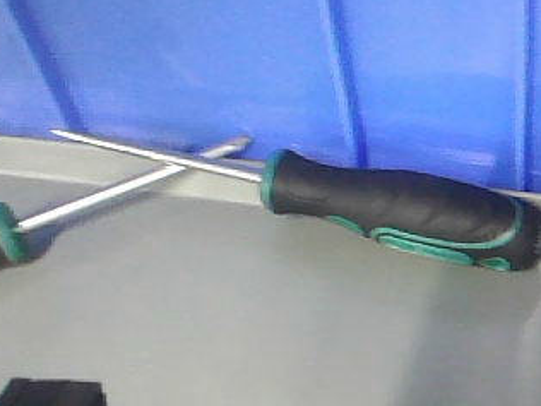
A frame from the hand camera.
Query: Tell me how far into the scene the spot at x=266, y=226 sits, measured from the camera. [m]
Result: 0.350 m
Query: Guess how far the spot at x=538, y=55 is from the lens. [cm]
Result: 27.3 cm
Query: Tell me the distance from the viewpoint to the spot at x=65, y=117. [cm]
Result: 38.4 cm
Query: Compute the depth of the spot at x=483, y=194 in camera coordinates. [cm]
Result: 30.7 cm
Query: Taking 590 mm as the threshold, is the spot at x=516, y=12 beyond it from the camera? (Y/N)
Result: N
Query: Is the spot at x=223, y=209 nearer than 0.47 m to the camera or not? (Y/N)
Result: Y
